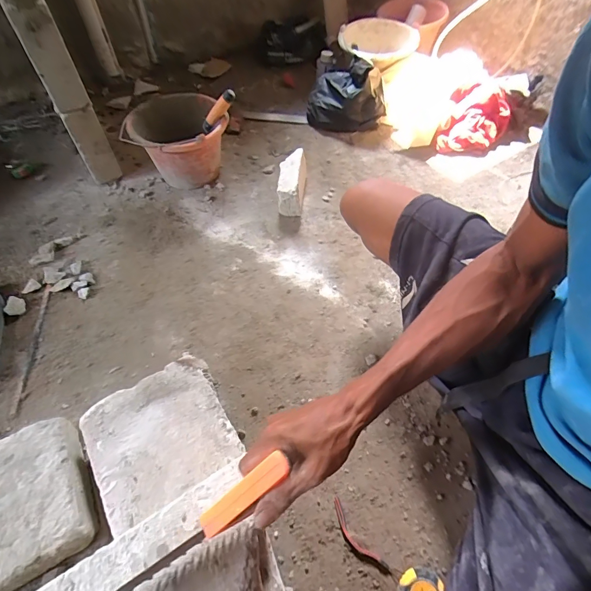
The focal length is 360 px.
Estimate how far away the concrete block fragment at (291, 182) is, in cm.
95.9
